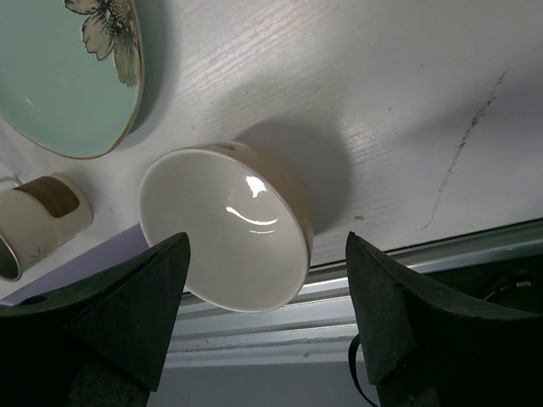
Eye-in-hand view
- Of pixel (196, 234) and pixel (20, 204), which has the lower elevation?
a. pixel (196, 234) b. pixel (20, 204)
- a
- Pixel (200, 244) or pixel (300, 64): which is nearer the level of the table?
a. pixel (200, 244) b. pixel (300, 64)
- b
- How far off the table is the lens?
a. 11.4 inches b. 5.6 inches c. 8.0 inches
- c
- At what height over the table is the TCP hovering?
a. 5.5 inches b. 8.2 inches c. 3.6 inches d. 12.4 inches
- c
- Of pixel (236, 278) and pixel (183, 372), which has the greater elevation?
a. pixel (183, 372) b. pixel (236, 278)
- b
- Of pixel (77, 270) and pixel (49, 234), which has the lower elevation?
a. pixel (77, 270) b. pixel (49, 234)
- b
